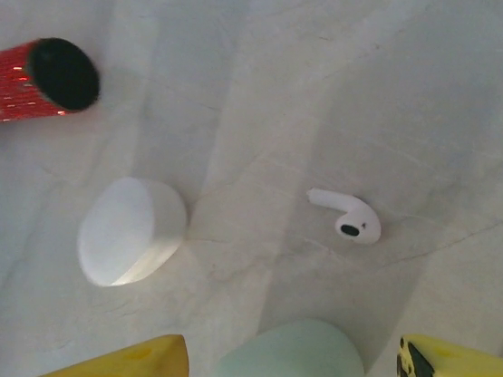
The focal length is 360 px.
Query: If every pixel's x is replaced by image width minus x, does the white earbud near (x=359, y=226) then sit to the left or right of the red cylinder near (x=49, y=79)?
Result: left
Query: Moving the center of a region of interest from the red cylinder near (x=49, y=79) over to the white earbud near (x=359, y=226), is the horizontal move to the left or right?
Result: right
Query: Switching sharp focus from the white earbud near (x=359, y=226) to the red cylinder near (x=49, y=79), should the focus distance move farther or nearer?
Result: farther
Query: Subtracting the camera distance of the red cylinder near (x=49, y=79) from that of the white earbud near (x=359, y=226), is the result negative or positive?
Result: negative
